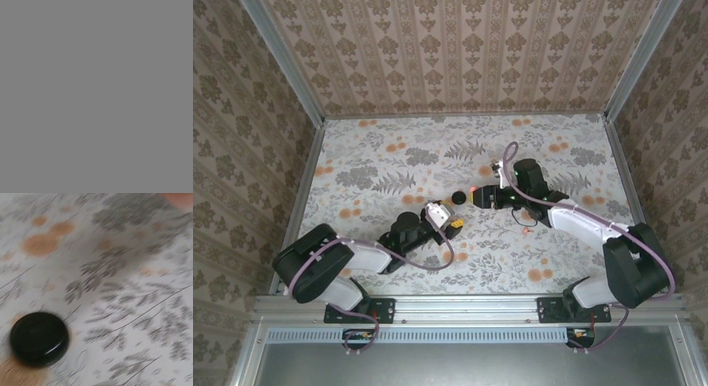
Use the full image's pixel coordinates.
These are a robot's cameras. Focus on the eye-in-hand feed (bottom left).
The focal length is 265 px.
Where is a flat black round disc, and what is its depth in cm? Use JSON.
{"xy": [39, 340], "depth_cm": 20.0}
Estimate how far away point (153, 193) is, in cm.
38.6
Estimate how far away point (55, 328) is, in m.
0.207
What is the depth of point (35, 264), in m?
0.293
